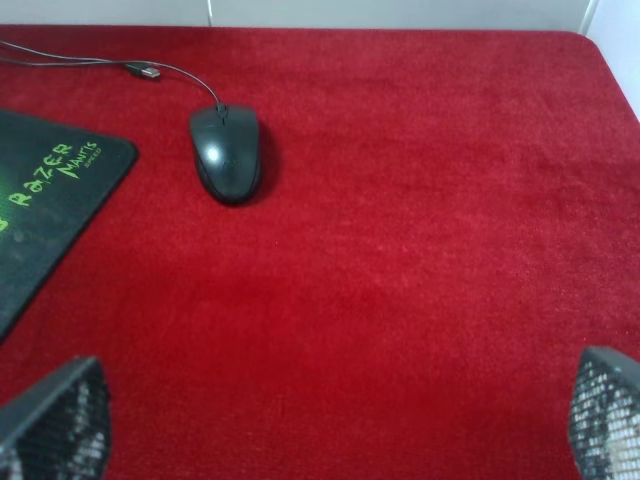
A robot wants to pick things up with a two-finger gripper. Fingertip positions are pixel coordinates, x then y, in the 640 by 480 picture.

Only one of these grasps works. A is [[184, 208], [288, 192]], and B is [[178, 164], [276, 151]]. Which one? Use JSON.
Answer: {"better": "B", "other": "slips"}

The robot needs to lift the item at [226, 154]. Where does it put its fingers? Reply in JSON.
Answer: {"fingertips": [[179, 158], [273, 150]]}

